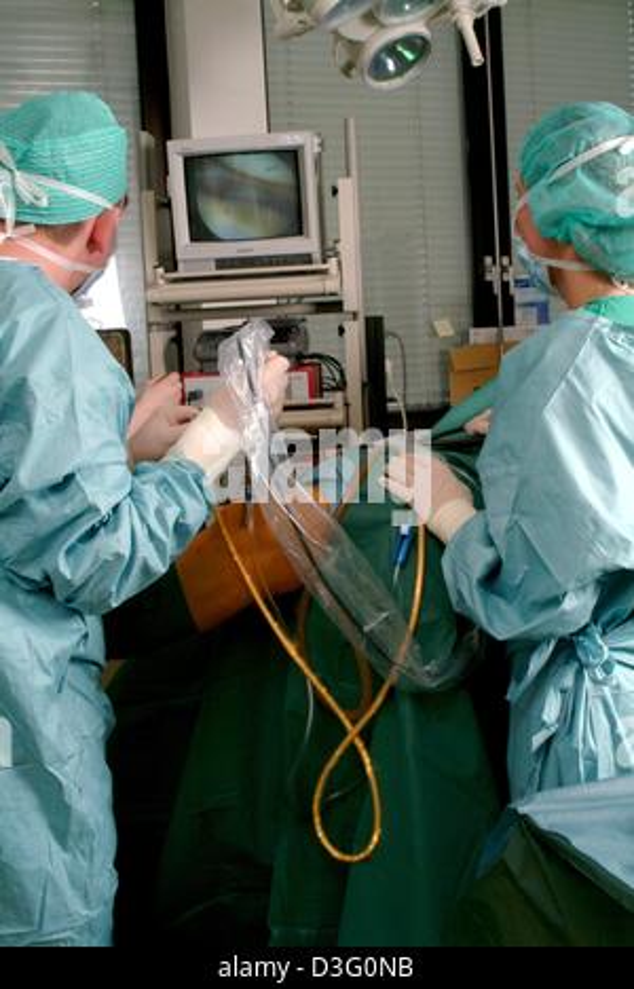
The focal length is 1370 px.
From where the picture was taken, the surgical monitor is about 3.16 metres away.
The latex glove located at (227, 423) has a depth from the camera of 1.91 metres.
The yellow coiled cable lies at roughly 1.88 metres from the camera.
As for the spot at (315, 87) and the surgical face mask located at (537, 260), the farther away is the spot at (315, 87).
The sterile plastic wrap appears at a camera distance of 1.92 metres.
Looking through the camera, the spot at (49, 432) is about 1.67 metres away.
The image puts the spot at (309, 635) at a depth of 1.95 metres.
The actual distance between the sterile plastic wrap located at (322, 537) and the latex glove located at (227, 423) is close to 0.21 metres.
